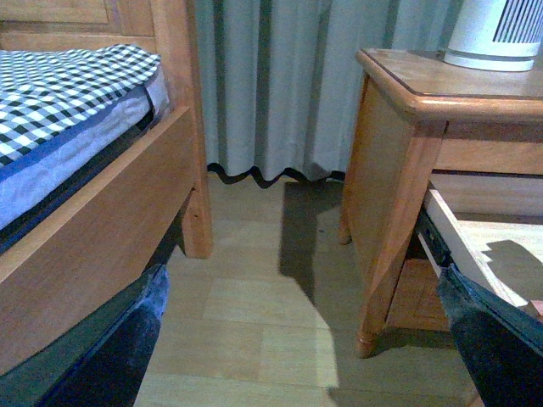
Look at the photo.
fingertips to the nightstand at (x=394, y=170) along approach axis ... 336 mm
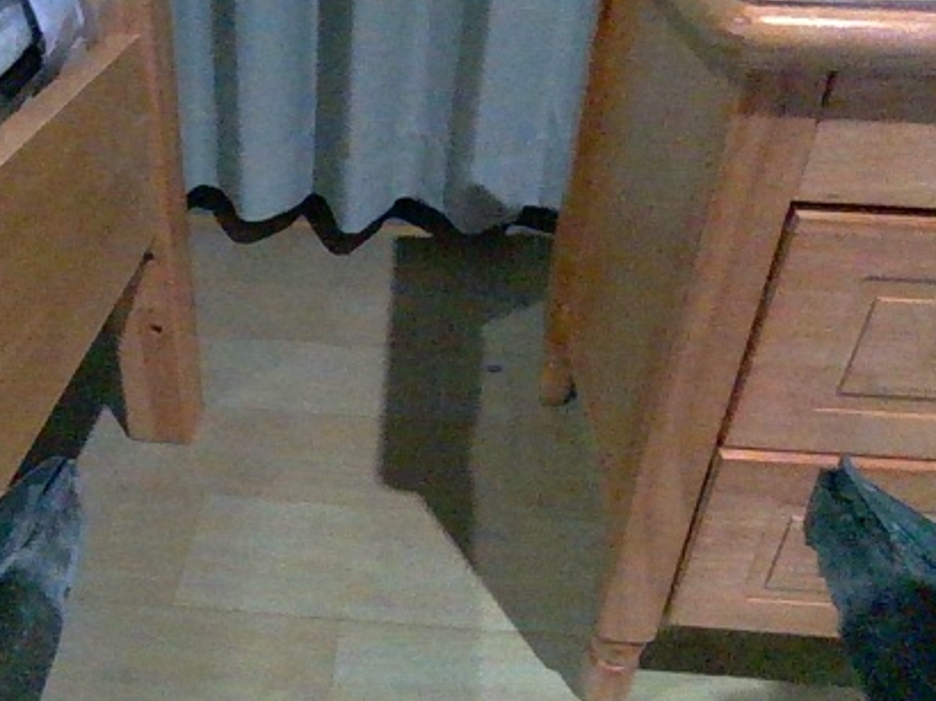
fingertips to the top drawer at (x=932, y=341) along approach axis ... 293 mm
